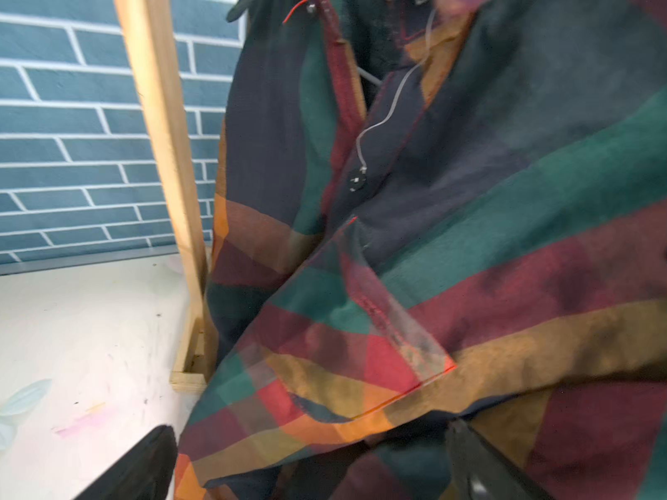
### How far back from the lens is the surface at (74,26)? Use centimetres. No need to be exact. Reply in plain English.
Along the camera's viewing axis, the surface at (74,26) is 29 centimetres out.

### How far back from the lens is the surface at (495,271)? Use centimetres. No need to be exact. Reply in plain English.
Along the camera's viewing axis, the surface at (495,271) is 12 centimetres out.

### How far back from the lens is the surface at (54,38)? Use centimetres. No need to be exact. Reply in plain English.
Along the camera's viewing axis, the surface at (54,38) is 29 centimetres out.

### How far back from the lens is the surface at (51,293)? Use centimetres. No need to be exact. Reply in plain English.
Along the camera's viewing axis, the surface at (51,293) is 43 centimetres out.

